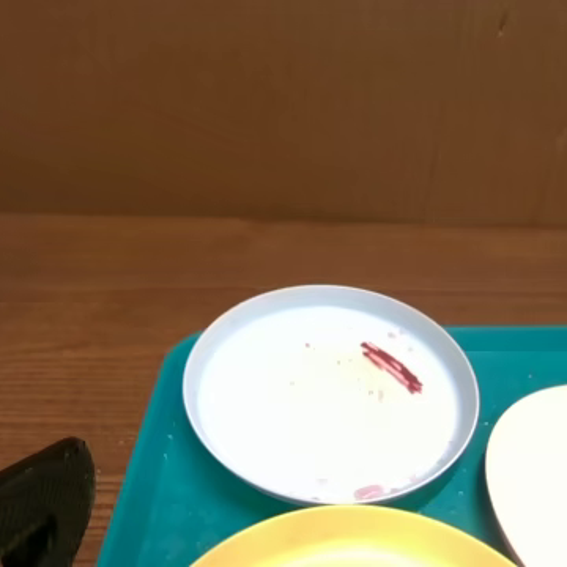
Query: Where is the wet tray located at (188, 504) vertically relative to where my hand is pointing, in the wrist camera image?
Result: Down: 150 millimeters.
